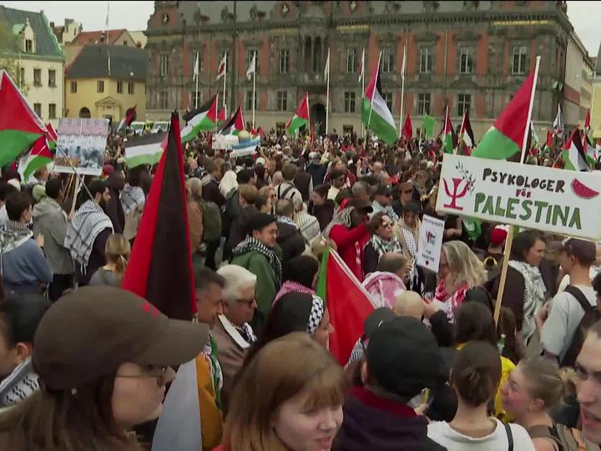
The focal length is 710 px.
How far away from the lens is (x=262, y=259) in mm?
5797

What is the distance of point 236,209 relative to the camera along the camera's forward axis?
31.8ft

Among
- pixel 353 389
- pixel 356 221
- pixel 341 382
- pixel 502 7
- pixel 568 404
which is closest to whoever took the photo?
pixel 341 382

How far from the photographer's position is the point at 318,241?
629cm

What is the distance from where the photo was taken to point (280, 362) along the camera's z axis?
233cm

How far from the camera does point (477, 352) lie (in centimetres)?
327

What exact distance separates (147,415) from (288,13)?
6228 centimetres

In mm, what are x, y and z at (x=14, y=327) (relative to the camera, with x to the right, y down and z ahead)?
(-1116, 399, 2720)

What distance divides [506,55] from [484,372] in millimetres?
54259

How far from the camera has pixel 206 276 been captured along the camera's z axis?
3.87 metres

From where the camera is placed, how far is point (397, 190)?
1012 centimetres

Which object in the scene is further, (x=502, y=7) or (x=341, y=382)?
(x=502, y=7)

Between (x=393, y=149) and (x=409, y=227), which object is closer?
(x=409, y=227)

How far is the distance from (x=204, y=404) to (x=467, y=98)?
5488 cm

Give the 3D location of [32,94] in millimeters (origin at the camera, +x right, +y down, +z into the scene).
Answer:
(-24098, -11734, 62649)

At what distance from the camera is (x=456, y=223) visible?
353 inches

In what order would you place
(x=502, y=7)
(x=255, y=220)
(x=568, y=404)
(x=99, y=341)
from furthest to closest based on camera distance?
(x=502, y=7) > (x=255, y=220) > (x=568, y=404) > (x=99, y=341)

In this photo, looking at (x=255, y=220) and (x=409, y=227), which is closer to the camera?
(x=255, y=220)

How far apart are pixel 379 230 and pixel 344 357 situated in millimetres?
2666

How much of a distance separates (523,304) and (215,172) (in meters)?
7.05

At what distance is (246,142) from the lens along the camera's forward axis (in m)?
16.7

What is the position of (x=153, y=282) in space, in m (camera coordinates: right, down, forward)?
(-0.65, 0.25, 3.11)

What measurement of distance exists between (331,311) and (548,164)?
16269mm
